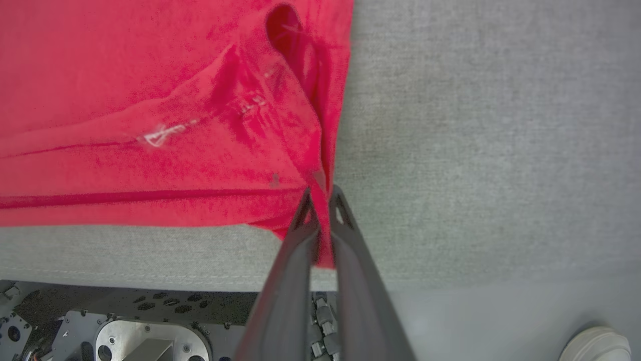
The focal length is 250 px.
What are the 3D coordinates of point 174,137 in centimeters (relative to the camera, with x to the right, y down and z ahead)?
(-6.6, -1.9, 11.1)

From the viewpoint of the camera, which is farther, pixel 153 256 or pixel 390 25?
pixel 153 256

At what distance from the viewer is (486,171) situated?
0.376ft

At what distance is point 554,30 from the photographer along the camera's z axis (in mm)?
106

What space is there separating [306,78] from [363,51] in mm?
29

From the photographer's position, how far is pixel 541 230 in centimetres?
11.9

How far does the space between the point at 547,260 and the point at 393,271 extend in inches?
3.18

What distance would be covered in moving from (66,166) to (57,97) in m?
0.034

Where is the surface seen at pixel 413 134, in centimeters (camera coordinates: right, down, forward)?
(4.4, -2.0, 11.3)

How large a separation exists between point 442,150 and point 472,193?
26 mm

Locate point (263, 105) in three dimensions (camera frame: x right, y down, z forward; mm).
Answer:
(-24, -32, 107)

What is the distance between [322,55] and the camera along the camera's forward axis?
0.338 ft

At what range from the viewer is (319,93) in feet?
0.345

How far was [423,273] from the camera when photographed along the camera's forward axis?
122mm

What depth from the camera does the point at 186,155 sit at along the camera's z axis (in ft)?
0.370

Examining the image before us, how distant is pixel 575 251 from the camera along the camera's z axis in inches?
4.75

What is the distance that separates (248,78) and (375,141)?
63mm

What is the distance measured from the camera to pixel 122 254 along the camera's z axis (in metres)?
0.129

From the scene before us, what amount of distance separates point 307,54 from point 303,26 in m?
0.011
